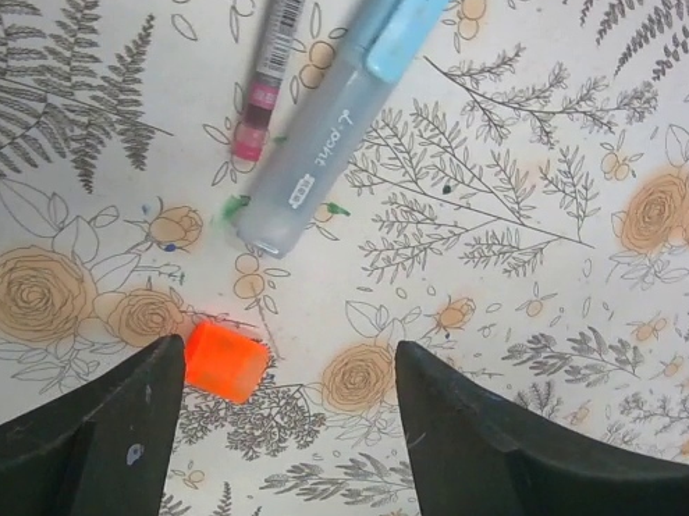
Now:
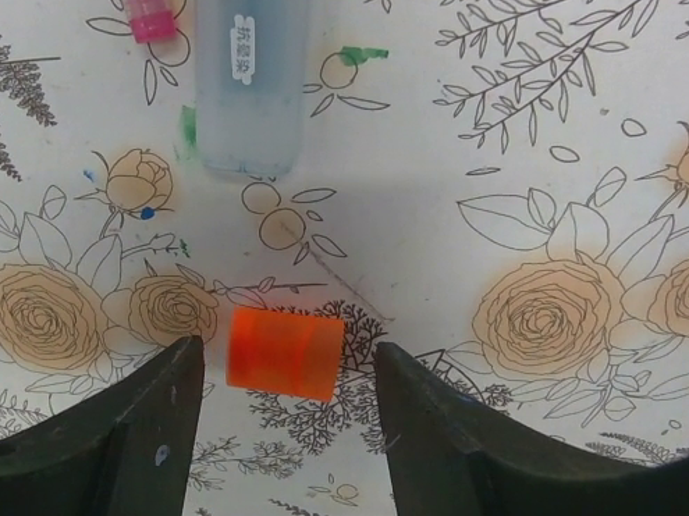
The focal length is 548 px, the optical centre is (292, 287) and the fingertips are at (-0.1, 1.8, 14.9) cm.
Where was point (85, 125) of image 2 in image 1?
[163, 179]
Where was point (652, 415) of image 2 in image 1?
[386, 445]
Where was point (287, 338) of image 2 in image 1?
[232, 354]
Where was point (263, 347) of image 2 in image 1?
[213, 357]
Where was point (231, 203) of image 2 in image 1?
[228, 261]
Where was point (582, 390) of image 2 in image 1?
[360, 424]
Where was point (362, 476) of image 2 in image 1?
[214, 465]
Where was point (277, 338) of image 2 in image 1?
[225, 353]
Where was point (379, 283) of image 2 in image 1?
[287, 334]
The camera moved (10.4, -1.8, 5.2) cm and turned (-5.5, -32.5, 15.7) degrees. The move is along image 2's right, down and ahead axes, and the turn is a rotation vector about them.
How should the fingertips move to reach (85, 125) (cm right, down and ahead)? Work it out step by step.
Same point in image 1: (163, 179)
Lens distortion: small
Corrected for the turn = (163, 179) rotated by (5.5, 32.5, -15.7) degrees = (446, 117)
Parallax in x = 446 - 85 = 361 px
Pixels from centre = 446 - 292 = 154 px
Depth = (focal length * move right - pixels from centre * move ahead) / parallax = (548 * 10.4 - 154 * 5.2) / 361 = (5699.2 - 800.8) / 361 = 4898.4 / 361 = 13.6 cm
Right of the camera = (x - centre x) * depth / focal length = (85 - 292) * 13.6 / 548 = -5.1 cm
Down from the camera = (y - centre y) * depth / focal length = (125 - 287) * 13.6 / 548 = -4.0 cm
Offset = (right, down, depth) - fingertips = (-5.1, -4.0, 13.6) - (-0.1, 1.8, 14.9) = (-5.0, -5.8, -1.3) cm
Between the fingers? no
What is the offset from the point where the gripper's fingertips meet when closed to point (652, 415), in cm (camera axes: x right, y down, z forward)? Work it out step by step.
Same point in image 1: (386, 445)
Lens distortion: small
Corrected for the turn = (386, 445) rotated by (5.5, 32.5, -15.7) degrees = (830, 340)
Parallax in x = 830 - 652 = 178 px
Pixels from centre = 830 - 292 = 538 px
Depth = (focal length * move right - pixels from centre * move ahead) / parallax = (548 * 10.4 - 538 * 5.2) / 178 = (5699.2 - 2797.6) / 178 = 2901.6 / 178 = 16.3 cm
Right of the camera ≈ 10.9 cm
Down from the camera ≈ 3.9 cm
Offset = (right, down, depth) - fingertips = (10.9, 3.9, 16.3) - (-0.1, 1.8, 14.9) = (11.0, 2.1, 1.4) cm
Between the fingers? no
